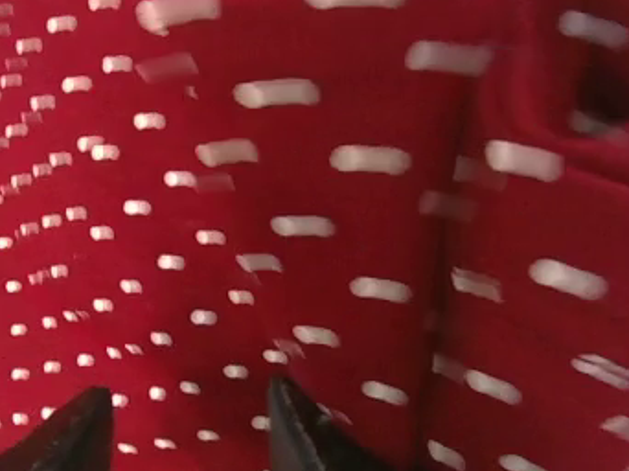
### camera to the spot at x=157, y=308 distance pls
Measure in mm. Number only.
153

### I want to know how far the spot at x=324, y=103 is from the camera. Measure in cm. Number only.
10.4

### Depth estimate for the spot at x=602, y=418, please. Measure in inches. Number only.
3.9

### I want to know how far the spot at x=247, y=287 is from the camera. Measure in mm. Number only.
137

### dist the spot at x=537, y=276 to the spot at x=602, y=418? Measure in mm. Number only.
21

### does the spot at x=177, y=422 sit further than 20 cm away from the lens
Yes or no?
No

